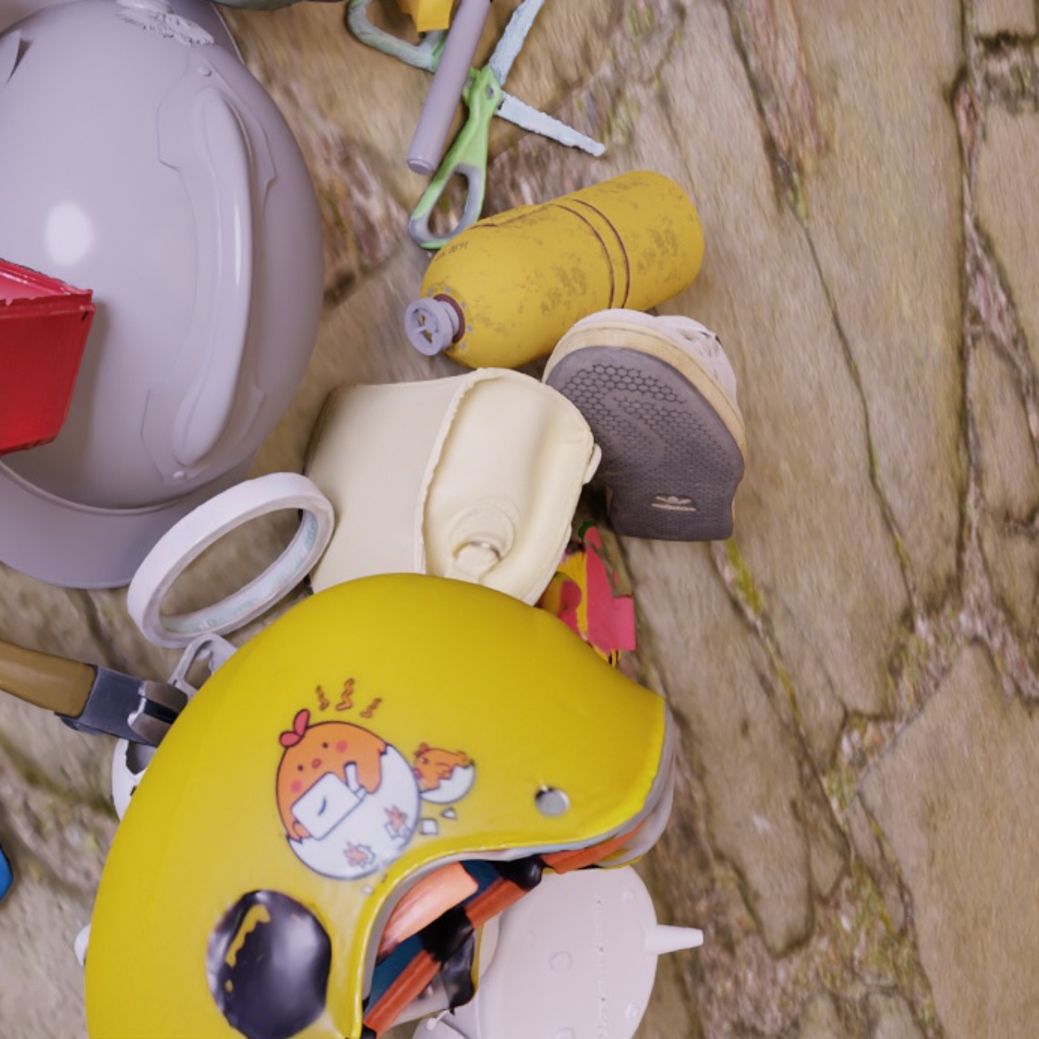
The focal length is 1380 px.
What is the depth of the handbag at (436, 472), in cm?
60.1
